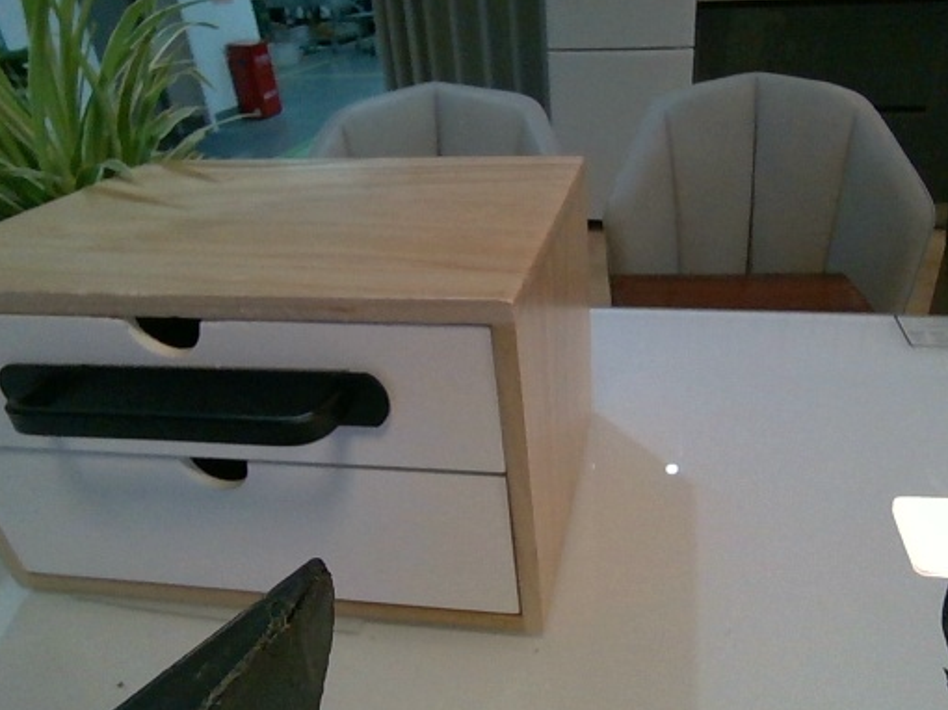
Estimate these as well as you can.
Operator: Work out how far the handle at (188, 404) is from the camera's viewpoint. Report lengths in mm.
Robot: 343 mm, roughly.
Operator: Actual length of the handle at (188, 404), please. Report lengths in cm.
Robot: My estimate is 18.6 cm.
